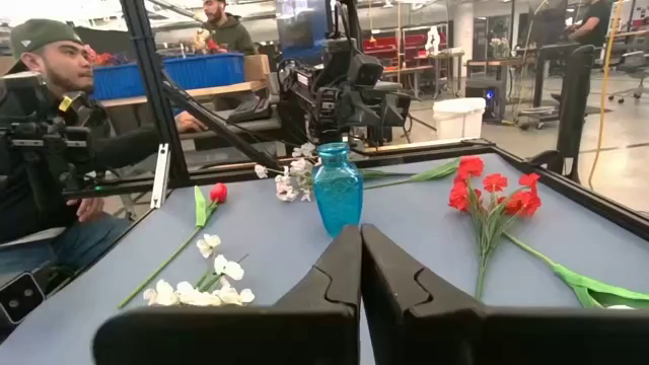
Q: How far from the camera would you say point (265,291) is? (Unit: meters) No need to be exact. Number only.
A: 0.36
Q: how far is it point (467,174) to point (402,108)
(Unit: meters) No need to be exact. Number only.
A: 0.16
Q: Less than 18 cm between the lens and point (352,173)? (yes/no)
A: no
